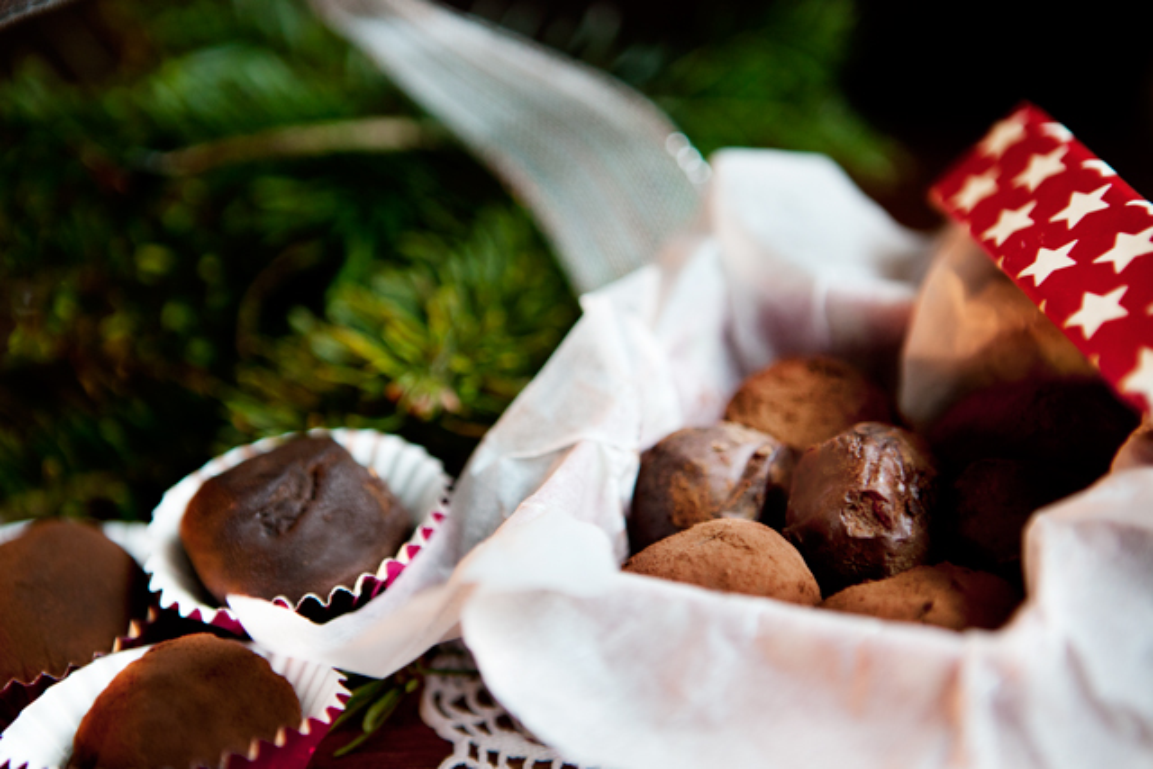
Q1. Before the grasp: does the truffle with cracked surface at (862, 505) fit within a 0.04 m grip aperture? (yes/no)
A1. Yes

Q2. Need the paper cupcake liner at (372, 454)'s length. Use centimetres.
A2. 5.1 cm

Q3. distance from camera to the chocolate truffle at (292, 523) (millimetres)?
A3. 155 mm

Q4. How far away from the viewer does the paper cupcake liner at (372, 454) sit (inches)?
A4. 7.0 in

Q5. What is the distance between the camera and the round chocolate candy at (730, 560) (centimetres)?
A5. 13.5 cm

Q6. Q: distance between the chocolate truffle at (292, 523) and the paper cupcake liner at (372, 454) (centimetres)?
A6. 2.6 cm

